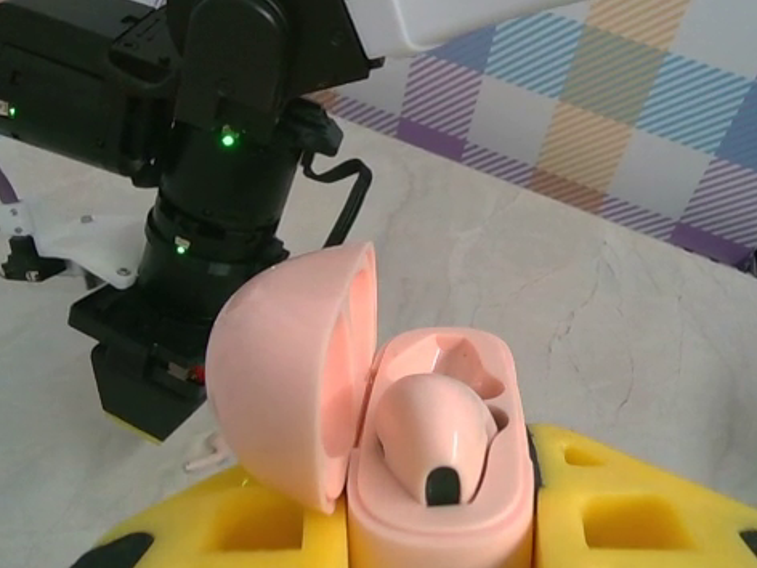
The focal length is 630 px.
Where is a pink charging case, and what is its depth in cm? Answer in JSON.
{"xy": [437, 522], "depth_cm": 6.0}
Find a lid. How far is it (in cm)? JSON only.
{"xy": [283, 371], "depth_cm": 6.1}
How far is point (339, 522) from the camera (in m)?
0.062
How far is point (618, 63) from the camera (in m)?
0.655
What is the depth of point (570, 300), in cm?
55.3
